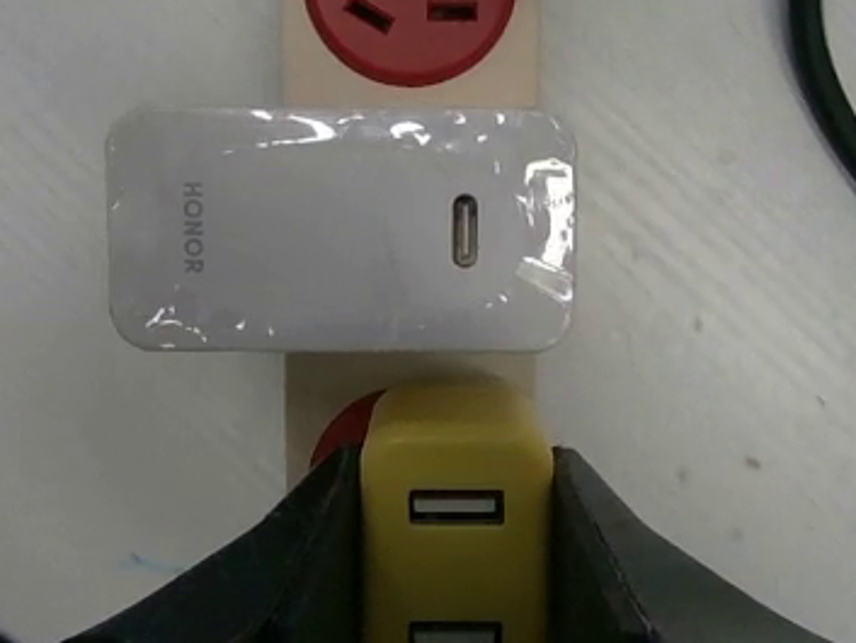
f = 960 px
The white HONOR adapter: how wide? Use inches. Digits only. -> 1.1
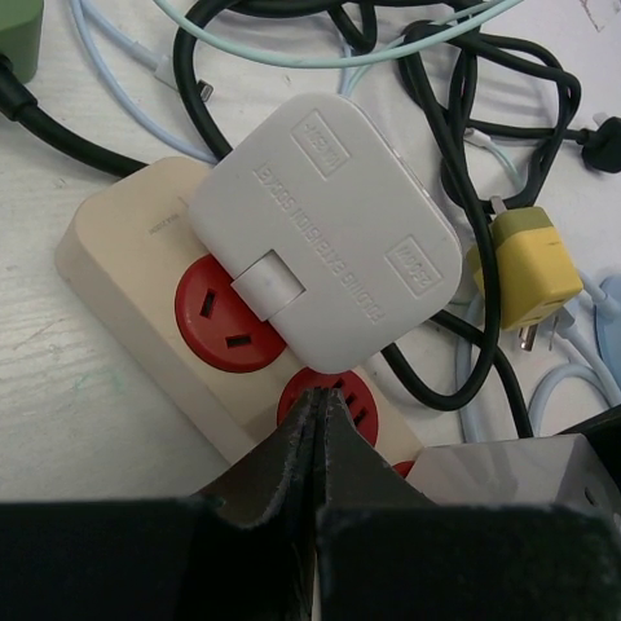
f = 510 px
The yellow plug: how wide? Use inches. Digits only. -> 1.2
